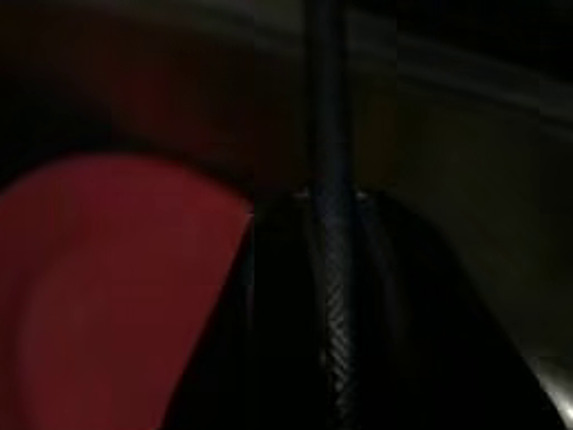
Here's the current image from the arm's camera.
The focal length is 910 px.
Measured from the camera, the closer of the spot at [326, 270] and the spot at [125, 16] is the spot at [326, 270].
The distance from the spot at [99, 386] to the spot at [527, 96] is 23.7 cm.
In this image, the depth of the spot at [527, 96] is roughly 43.0 cm.
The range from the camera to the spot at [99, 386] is 34.0 cm.
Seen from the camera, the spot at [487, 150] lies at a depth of 43.5 cm.
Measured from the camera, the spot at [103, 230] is 37.1 cm away.
